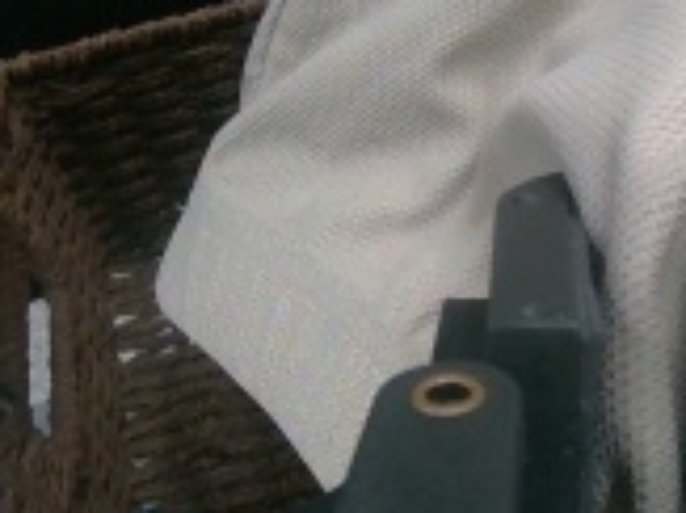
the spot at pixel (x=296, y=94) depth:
0.165m.
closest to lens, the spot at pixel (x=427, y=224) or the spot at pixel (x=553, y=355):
The spot at pixel (x=553, y=355).
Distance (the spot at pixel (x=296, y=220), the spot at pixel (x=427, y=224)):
0.023m.
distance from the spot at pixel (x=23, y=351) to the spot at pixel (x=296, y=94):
0.176m.
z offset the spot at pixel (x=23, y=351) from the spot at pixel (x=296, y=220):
0.142m.
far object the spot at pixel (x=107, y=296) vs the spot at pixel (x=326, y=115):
The spot at pixel (x=107, y=296).
